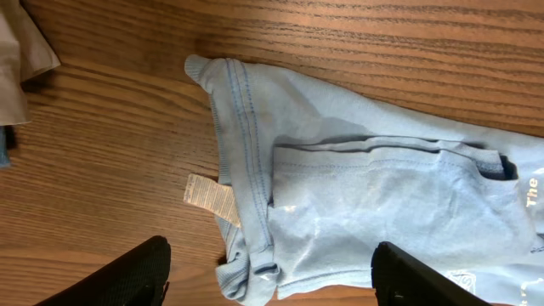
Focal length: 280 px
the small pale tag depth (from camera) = 21 cm
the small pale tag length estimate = 4 cm
